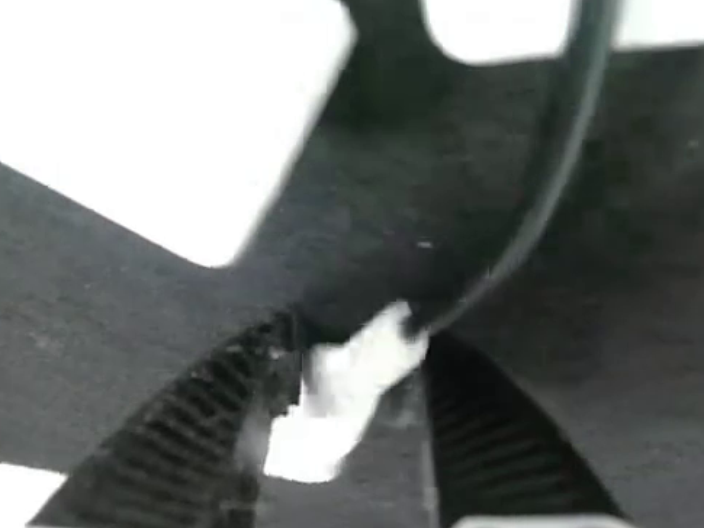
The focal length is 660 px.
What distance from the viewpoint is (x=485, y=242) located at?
9.9 cm

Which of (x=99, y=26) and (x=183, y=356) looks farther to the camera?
(x=183, y=356)

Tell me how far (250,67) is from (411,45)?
0.072 ft

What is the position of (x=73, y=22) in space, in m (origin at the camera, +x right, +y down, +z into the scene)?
(-0.028, -0.024, 0.065)

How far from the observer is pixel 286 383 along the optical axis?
120mm

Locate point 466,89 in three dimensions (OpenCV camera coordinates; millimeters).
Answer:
(14, -22, 82)

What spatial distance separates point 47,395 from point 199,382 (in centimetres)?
8.3

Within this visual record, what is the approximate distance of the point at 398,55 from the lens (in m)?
0.080

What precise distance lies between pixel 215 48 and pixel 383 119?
0.092 ft

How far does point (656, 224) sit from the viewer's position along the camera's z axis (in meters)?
0.090

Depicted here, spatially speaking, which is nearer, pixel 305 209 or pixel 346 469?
pixel 305 209

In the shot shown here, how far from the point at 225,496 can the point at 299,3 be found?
0.210 ft

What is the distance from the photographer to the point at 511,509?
0.085m

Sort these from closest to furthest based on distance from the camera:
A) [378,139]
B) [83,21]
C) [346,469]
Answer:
[83,21] < [378,139] < [346,469]

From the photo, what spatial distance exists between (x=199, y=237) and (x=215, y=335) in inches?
2.49

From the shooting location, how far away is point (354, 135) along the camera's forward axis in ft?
0.297

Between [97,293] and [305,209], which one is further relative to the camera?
[97,293]

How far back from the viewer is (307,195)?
0.330ft

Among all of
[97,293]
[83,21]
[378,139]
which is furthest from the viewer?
[97,293]

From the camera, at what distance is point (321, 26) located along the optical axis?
0.068 metres

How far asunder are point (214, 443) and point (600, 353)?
0.064 metres

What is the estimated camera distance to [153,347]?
0.463ft

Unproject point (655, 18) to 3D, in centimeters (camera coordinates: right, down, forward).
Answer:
(3.1, -2.5, 6.7)
